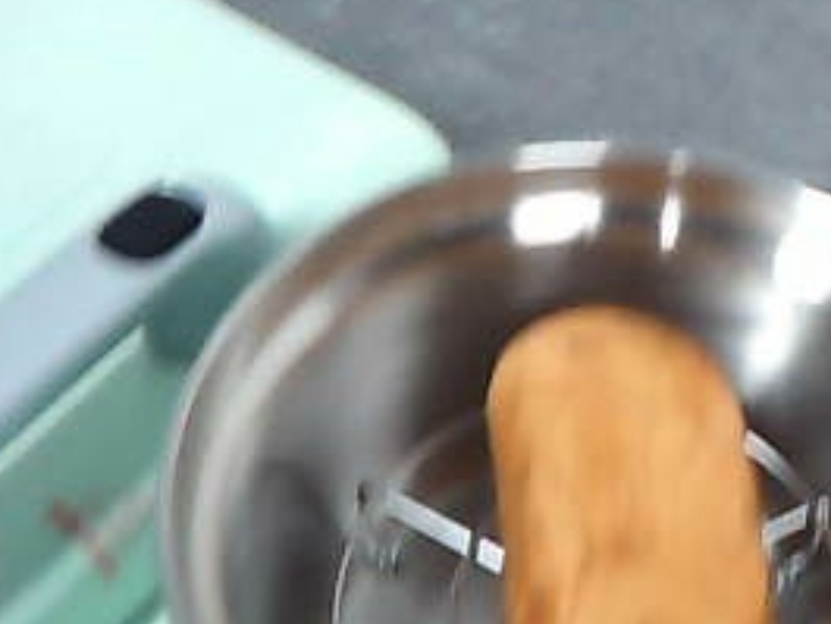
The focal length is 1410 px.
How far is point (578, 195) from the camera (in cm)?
27.9
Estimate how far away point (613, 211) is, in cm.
28.2
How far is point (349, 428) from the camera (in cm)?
28.6
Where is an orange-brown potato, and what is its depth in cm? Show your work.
Position in the image: (631, 569)
Opposite edges: (504, 544), (763, 520)
Size in pixels = sqrt((763 - 504)^2 + (544 - 520)^2) = 260 px
Physical size ≈ 4.7 cm
Depth = focal length * physical size / size in pixels = 1410 * 4.7 / 260 = 25.5 cm
